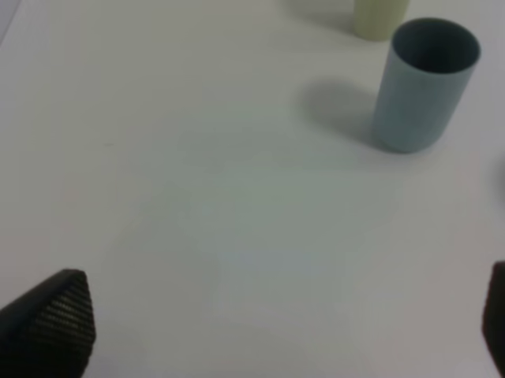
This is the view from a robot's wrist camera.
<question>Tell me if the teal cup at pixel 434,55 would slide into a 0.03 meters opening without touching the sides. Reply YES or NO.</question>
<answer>NO</answer>
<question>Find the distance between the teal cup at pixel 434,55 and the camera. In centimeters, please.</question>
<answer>42.9 centimeters</answer>
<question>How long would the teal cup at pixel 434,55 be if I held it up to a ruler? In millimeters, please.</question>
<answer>116 millimeters</answer>
